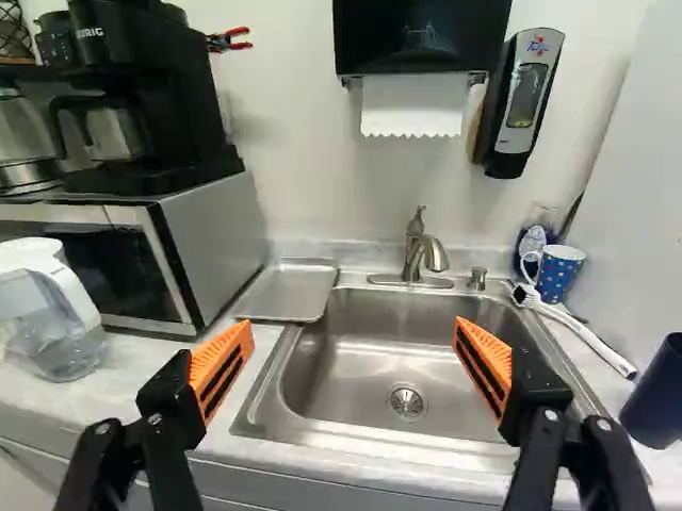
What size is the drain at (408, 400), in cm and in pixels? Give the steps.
Physical size ≈ 7.6 cm
Endpoints: (398, 414), (416, 391)
Size in pixels = √((416 − 398)² + (414 − 391)²) = 29 px
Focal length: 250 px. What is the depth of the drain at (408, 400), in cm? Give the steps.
Distance = focal length × physical size ÷ size in pixels = 250 × 7.6 ÷ 29 = 65.5 cm
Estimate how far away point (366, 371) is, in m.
0.74
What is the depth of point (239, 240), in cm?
68.7
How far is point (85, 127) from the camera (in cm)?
48.7
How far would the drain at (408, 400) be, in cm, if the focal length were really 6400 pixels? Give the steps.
Distance = focal length × physical size ÷ size in pixels = 6400 × 7.6 ÷ 29 = 1677.2 cm
